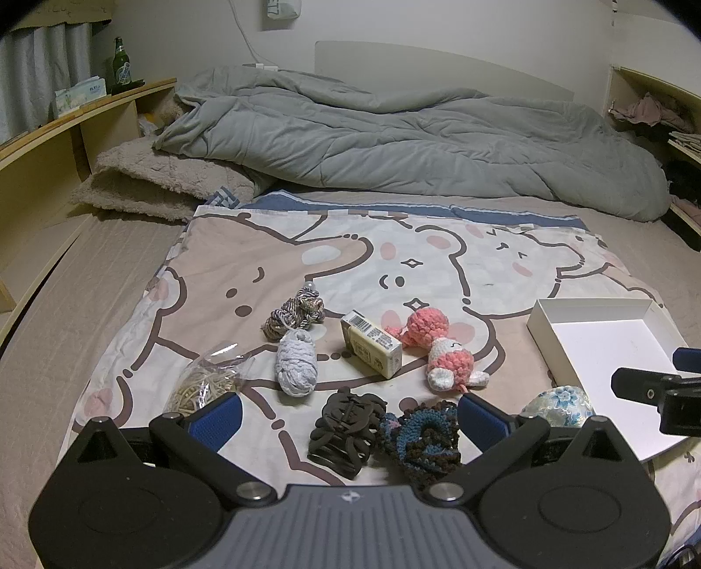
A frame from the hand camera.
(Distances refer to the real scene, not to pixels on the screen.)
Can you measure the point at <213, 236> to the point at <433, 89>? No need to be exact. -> 96 centimeters.
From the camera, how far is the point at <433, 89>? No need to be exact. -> 94 centimeters.
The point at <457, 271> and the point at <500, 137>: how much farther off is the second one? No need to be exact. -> 28 centimeters.
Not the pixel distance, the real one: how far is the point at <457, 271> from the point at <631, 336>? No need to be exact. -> 36 centimeters.
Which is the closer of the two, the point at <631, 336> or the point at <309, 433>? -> The point at <309, 433>.
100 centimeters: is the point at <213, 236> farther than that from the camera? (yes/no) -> No.
